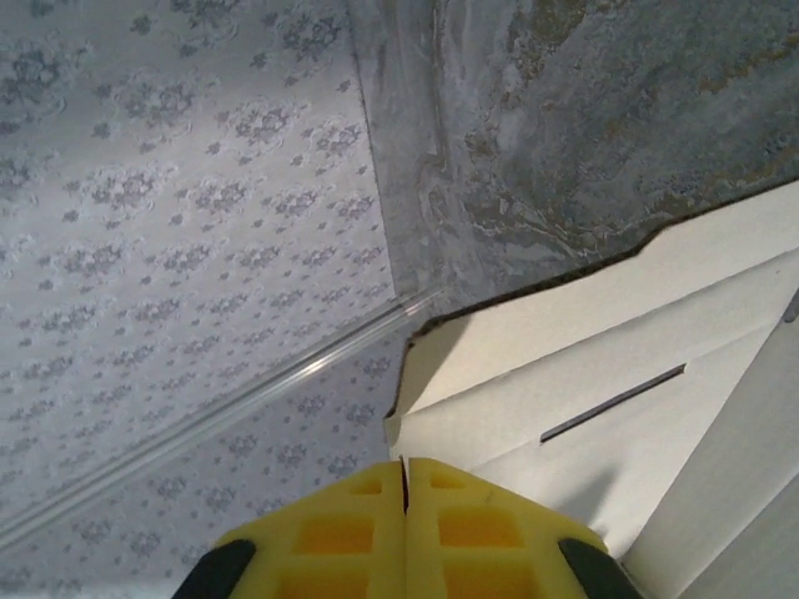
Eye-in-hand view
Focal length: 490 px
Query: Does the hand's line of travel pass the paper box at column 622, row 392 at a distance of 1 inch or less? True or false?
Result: false
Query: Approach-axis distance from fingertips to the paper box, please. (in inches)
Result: approximately 1.6 inches
